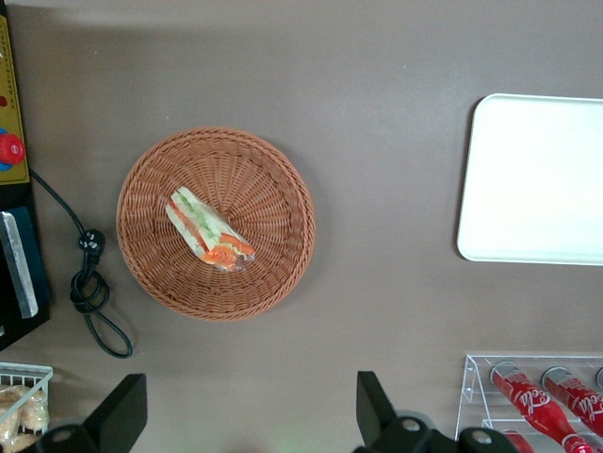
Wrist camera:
Prompt: Depth estimate for the sandwich at pixel column 208, row 230, please. (Unit: mm) Just the number.
Response: 518

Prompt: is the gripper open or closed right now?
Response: it's open

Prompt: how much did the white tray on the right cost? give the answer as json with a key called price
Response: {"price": "can't tell from the photo"}

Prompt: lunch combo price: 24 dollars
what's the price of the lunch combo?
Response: 24 dollars

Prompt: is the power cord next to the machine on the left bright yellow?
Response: no, the cord is black

Prompt: Checking: how far is the round brown basket at pixel column 273, row 180 from my camera right now, in mm? Just the number.
Response: 574

Prompt: what's the real distance the point at column 549, row 165 to the sandwich at pixel column 208, row 230
(Unit: mm) Just the number.
Response: 552

